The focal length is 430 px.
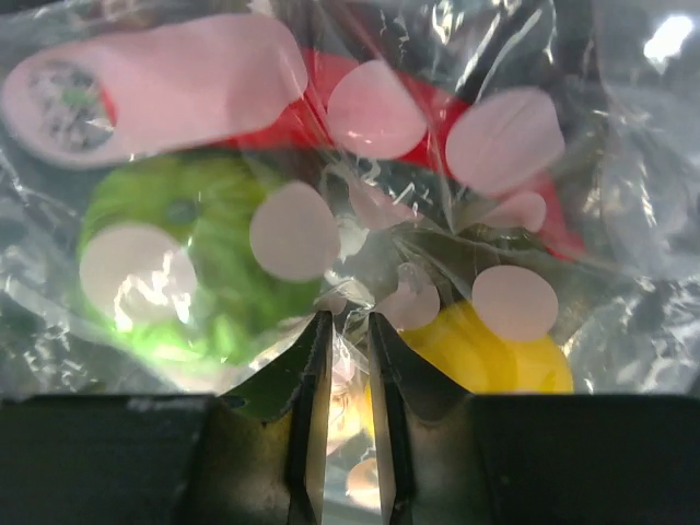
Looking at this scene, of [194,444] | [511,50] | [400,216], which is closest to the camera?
[194,444]

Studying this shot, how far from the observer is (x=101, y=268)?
13.2 cm

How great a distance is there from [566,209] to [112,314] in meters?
0.153

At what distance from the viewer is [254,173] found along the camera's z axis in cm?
13.1

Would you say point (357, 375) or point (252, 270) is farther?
point (357, 375)

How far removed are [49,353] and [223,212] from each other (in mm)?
121

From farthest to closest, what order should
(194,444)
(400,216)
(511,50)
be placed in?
1. (400,216)
2. (511,50)
3. (194,444)

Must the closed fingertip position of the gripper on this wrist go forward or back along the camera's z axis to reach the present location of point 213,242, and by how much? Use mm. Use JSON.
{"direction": "back", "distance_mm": 22}

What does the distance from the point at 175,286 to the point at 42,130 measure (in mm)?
67

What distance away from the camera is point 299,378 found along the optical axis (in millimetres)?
92

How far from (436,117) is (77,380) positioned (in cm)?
18.5

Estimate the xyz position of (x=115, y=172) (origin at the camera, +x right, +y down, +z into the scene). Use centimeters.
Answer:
(-7.7, -3.1, 13.7)

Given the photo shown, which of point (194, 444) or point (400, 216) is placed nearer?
point (194, 444)

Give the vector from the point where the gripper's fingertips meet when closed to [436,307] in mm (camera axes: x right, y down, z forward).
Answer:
(31, -5, 4)

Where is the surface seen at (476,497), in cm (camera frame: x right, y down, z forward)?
(1.2, 2.3, 4.2)

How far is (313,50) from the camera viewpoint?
131 millimetres

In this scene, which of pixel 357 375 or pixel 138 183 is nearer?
pixel 138 183

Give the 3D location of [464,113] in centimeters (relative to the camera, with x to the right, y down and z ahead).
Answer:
(3.4, -4.7, 13.1)

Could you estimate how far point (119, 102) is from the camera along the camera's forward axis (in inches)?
5.10

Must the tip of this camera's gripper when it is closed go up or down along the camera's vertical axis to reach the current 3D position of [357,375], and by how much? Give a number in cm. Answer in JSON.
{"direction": "down", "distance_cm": 2.1}

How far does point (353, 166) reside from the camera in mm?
137

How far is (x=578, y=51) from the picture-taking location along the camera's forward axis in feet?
0.388

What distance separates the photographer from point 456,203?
141 mm

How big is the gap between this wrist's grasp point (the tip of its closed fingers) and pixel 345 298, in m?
0.009

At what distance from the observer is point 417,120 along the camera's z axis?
0.130 metres

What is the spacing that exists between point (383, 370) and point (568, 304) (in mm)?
102

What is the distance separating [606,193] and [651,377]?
100mm
